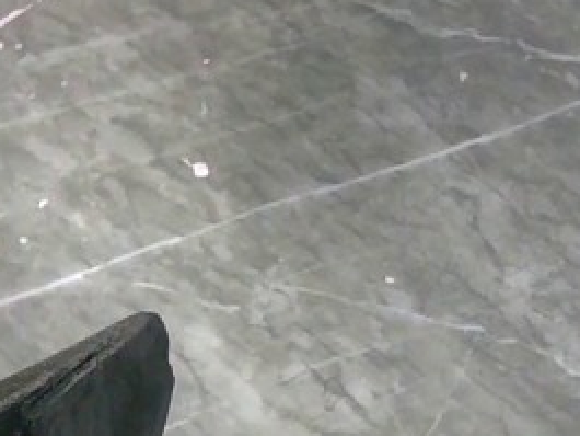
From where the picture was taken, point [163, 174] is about 15.7 inches away.
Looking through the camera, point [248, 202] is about 15.5 inches away.
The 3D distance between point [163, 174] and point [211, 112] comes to 1.4 inches.
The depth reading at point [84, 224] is 15.5 inches.
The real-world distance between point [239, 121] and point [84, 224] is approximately 3.2 inches.
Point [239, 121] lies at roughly 16.0 inches from the camera.
